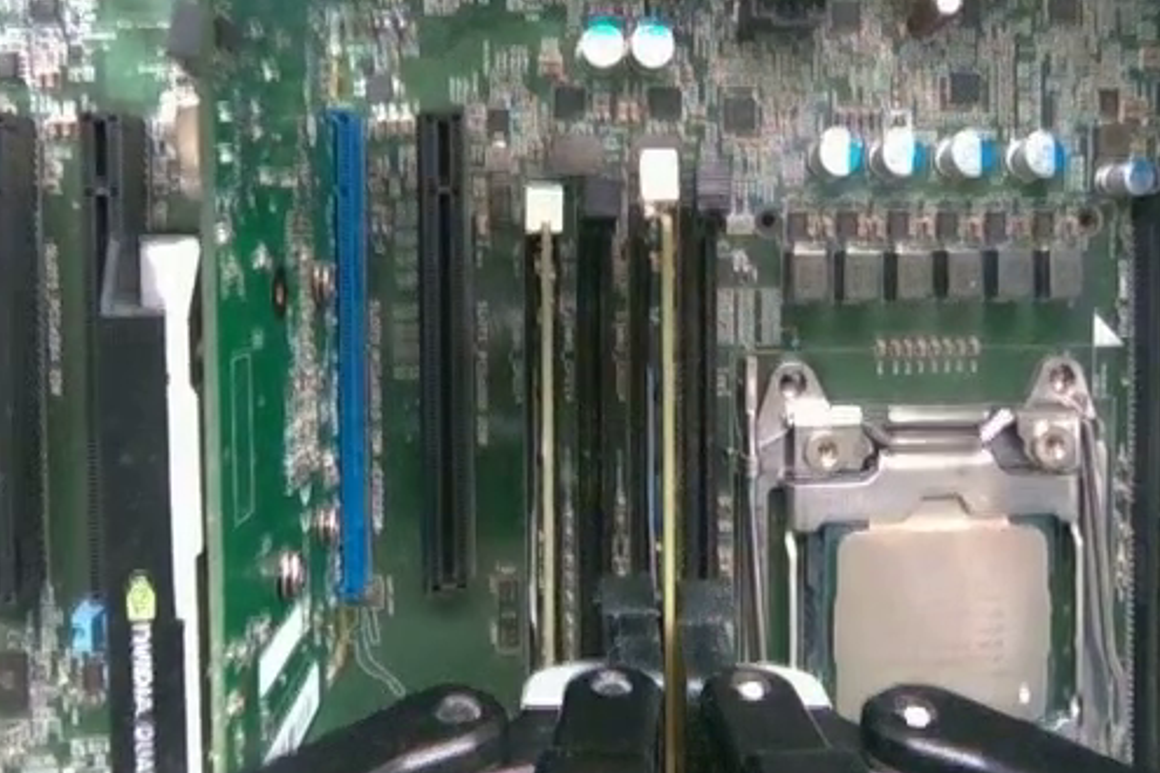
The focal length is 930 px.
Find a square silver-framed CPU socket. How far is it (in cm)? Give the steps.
Location: (922, 591)
Opposite edges: (751, 540), (1100, 549)
Apparent size = √((1100 - 751)² + (549 - 540)²) = 349 px
Actual size ≈ 7.2 cm
Depth = focal length · actual size / apparent size = 930 · 7.2 / 349 = 19.2 cm
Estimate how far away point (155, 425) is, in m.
0.109
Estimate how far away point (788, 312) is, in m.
0.184
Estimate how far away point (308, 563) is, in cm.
14.6
